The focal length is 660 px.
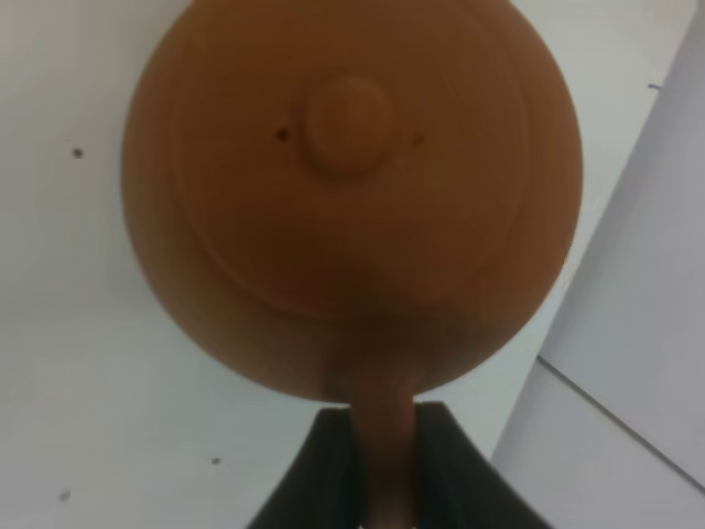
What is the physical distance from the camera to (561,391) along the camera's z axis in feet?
1.366

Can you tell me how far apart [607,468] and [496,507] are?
1.152ft

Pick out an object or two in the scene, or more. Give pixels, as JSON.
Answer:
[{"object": "brown teapot", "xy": [354, 187]}]

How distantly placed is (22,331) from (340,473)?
6.41 inches

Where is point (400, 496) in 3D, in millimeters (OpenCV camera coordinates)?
(8, 34, 100)

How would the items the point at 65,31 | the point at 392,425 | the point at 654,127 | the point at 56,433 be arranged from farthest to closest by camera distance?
1. the point at 654,127
2. the point at 56,433
3. the point at 65,31
4. the point at 392,425

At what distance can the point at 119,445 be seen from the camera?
262mm

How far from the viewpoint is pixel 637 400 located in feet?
1.237

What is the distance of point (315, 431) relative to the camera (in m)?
0.105

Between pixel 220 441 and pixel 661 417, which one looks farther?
pixel 661 417

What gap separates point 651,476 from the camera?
14.69 inches

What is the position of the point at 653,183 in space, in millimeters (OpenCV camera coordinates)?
(165, -46, 364)

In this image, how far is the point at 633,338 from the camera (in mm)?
376

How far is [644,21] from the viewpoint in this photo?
318mm

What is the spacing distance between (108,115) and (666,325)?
0.989 feet

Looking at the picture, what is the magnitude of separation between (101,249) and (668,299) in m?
0.290

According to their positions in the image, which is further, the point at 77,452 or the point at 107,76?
the point at 77,452

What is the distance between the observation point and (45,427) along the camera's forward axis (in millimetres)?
238
